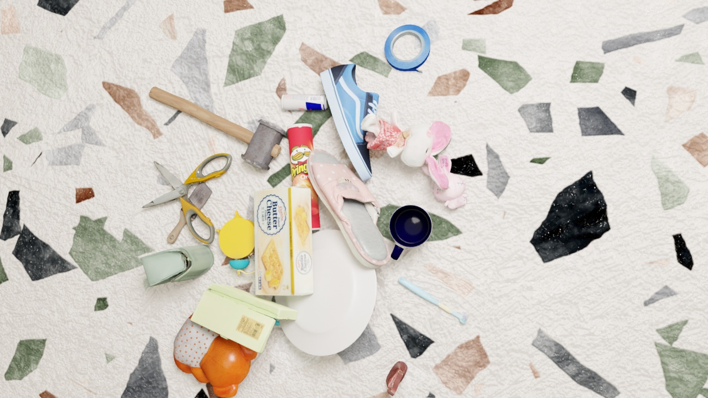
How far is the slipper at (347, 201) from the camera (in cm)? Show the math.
Edge pixels: (316, 149), (386, 264)
Actual size across the line of sight ≈ 25.5 cm
Size in the image = √((386 - 316)² + (264 - 149)²) = 135 px
Focal length ≈ 510 px
Distance from the camera = focal length × actual size / size in the image = 510 × 25.5 / 135 = 96.3 cm
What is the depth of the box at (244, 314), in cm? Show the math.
Edge pixels: (210, 283), (292, 320)
Actual size across the line of sight ≈ 17.3 cm
Size in the image = √((292 - 210)² + (320 - 283)²) = 90 px
Distance from the camera = focal length × actual size / size in the image = 510 × 17.3 / 90 = 98.0 cm
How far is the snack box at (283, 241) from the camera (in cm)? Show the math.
Edge pixels: (284, 187), (284, 296)
Actual size across the line of sight ≈ 21.2 cm
Size in the image = 296 - 187 = 109 px
Distance from the camera = focal length × actual size / size in the image = 510 × 21.2 / 109 = 99.2 cm
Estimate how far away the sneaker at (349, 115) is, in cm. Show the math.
Edge pixels: (333, 67), (370, 178)
Actual size across the line of sight ≈ 23.4 cm
Size in the image = √((370 - 333)² + (178 - 67)²) = 117 px
Distance from the camera = focal length × actual size / size in the image = 510 × 23.4 / 117 = 102.0 cm
